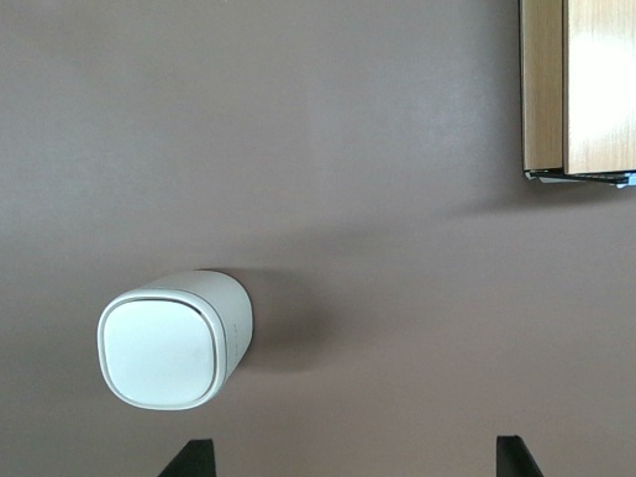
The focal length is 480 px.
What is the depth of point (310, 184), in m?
0.58
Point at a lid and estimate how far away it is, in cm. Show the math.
Pixel: (158, 347)
Opposite edges: (100, 354), (217, 354)
Span in pixels = 217 - 100 = 117 px
Real span ~ 12.4 cm
Depth = focal length * real span / span in pixels = 480 * 12.4 / 117 = 50.9 cm
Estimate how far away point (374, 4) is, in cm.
54.3
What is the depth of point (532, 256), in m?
0.60
